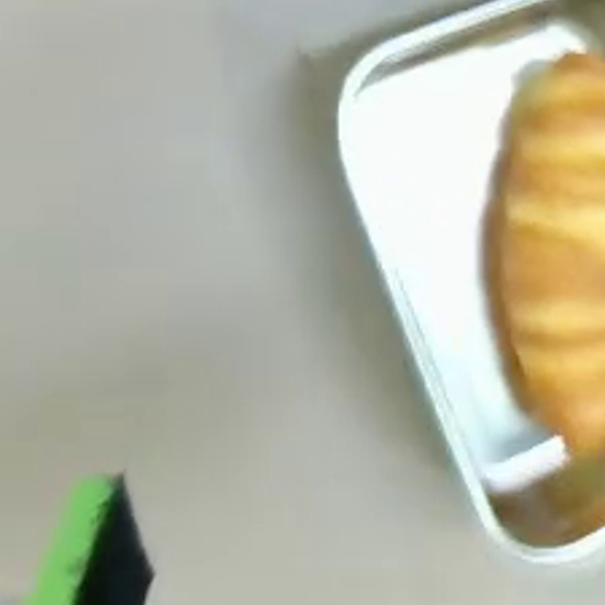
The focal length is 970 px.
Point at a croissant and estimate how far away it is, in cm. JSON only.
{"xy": [587, 224], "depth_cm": 32.3}
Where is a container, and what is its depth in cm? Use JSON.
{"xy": [426, 100], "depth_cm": 34.6}
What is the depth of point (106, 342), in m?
0.32
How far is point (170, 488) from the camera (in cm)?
33.4
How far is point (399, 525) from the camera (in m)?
0.36
